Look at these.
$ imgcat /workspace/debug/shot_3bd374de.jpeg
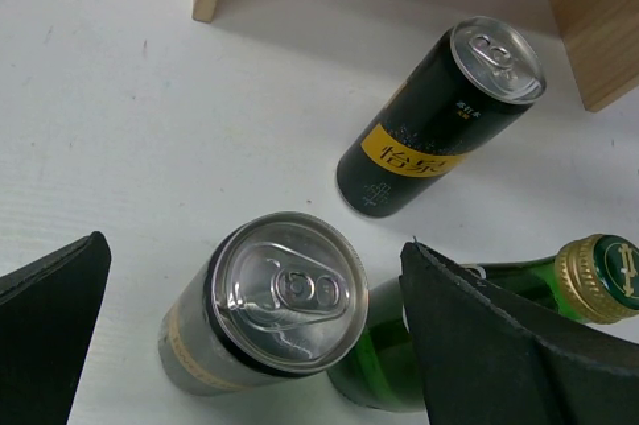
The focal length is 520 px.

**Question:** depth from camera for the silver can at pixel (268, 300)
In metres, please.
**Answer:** 0.167 m from the camera.

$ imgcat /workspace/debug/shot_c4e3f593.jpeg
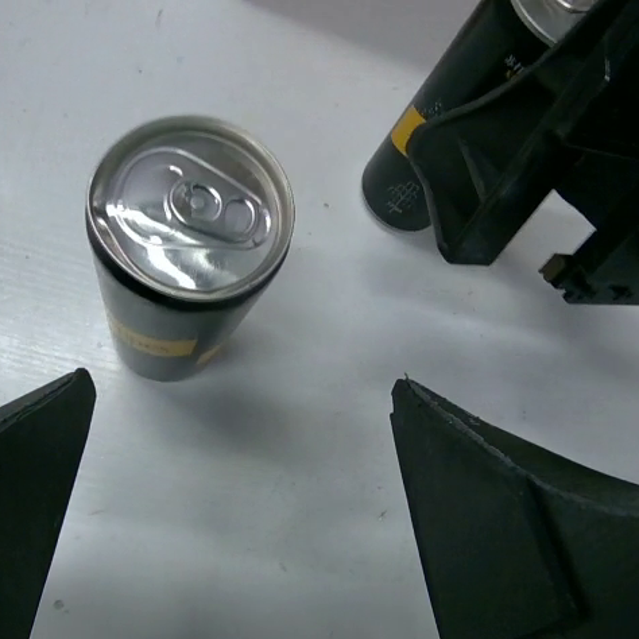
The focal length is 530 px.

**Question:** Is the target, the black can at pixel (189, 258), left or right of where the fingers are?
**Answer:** Looks like left.

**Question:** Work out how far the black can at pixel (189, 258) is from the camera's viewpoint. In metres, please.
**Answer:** Depth: 0.136 m.

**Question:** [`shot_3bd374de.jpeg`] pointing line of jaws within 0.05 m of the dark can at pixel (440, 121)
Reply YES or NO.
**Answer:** NO.

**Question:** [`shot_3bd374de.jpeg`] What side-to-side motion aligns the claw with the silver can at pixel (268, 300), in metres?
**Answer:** It's 0.005 m right.

